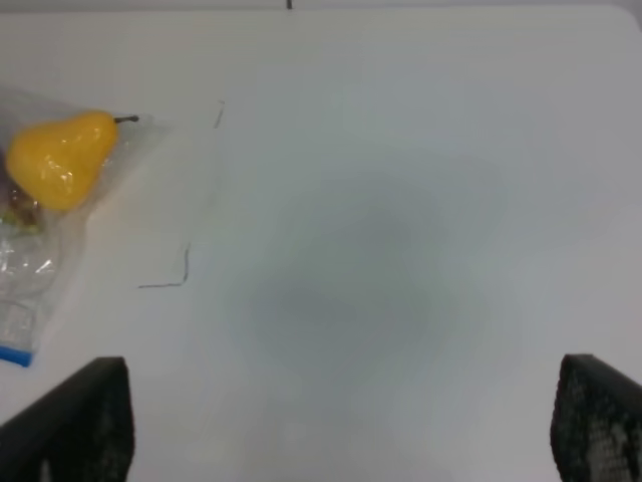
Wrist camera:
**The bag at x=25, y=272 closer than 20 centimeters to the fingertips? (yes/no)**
No

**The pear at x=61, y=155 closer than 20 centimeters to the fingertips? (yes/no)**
No

